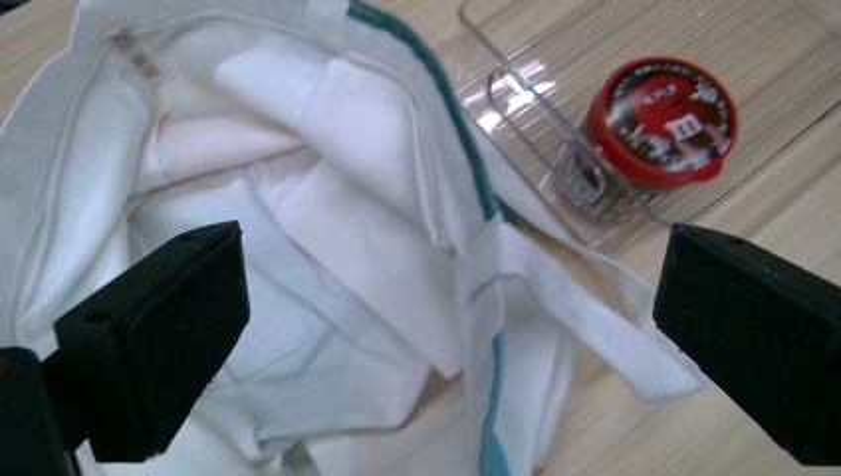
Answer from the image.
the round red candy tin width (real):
67 millimeters
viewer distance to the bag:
260 millimeters
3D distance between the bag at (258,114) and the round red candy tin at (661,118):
219 millimeters
